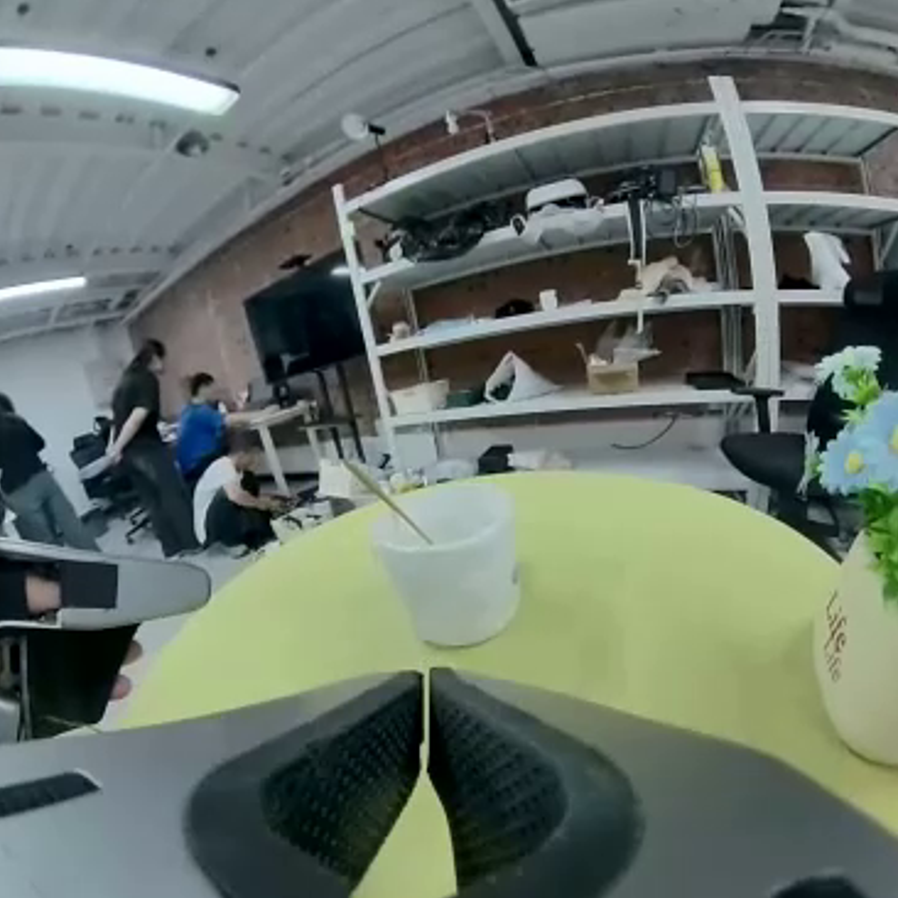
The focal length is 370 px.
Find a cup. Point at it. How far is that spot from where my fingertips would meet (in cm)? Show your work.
Where the fingertips would meet: at (399, 662), depth ≈ 10.7 cm
Cup: at (457, 585), depth ≈ 23.7 cm
Ahead = object depth − fingertip depth = 23.7 − 10.7 = 13.0 cm
Right of the fingertips ≈ 3.0 cm
Down from the fingertips ≈ 1.1 cm
Distance = √(ahead² + right² + down²) = √(13.0² + 3.0² + 1.1²) = 13.4 cm
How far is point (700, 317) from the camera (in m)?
1.803
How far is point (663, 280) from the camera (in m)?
1.480
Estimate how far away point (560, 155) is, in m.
1.545
